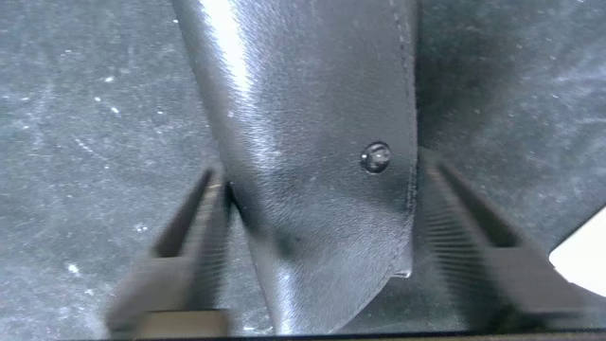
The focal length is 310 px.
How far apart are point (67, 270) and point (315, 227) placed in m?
0.13

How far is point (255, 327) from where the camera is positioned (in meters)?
0.17

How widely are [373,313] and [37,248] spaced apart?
0.17m

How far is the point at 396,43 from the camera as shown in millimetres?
107

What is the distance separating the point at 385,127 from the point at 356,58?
2.9cm

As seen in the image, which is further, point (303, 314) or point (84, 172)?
point (303, 314)

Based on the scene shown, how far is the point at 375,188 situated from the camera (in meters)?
0.13

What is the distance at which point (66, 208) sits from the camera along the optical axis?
136 millimetres

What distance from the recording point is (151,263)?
104 millimetres

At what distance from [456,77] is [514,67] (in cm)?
2.0

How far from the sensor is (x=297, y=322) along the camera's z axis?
0.497ft

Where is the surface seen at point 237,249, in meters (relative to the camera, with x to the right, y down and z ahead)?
(-0.028, 0.038, 0.145)

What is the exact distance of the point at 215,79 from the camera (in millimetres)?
111

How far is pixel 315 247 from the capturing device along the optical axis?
136 millimetres

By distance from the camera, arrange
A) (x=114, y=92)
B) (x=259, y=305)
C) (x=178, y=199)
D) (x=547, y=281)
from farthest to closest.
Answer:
(x=259, y=305)
(x=178, y=199)
(x=114, y=92)
(x=547, y=281)

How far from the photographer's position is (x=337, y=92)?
0.11 metres

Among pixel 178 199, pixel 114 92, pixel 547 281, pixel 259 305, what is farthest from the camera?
pixel 259 305

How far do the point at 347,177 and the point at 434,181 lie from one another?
1.53 inches

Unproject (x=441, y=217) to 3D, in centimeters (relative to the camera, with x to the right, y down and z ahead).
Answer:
(5.9, 2.0, 12.4)

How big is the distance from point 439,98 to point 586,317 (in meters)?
0.08

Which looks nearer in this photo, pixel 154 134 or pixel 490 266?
pixel 490 266

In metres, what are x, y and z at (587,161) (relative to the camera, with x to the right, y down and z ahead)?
(0.116, -0.003, 0.121)
